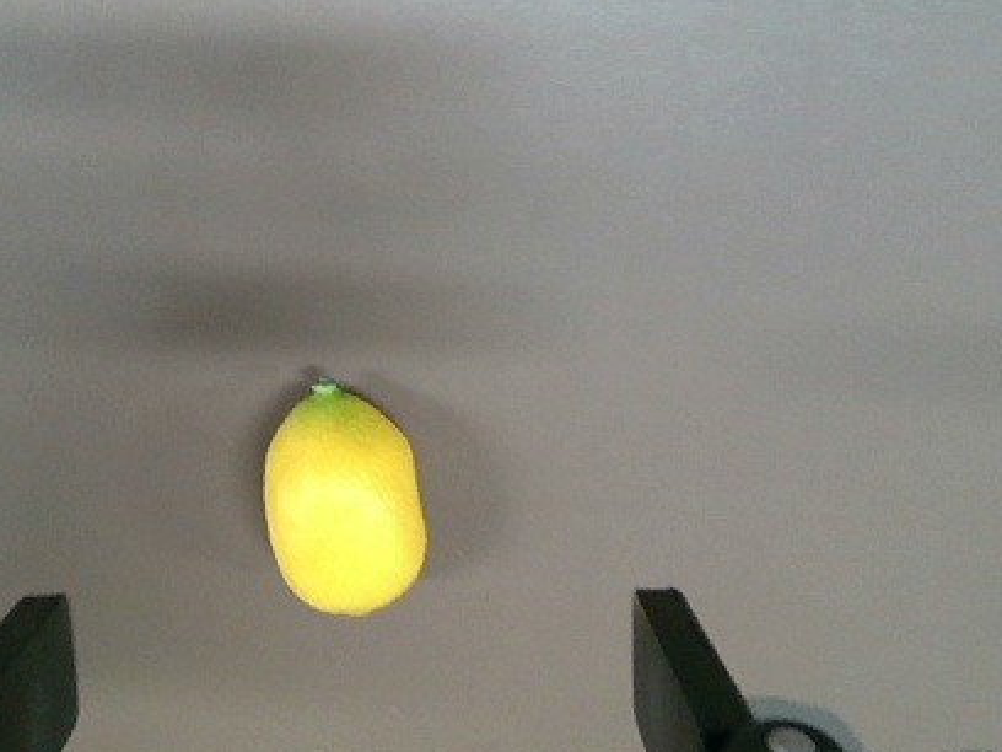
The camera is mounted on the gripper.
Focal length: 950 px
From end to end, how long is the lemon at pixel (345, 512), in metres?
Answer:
0.086 metres.
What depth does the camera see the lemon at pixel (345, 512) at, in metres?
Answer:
0.337 metres.
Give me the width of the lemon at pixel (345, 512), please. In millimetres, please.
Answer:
55 millimetres.
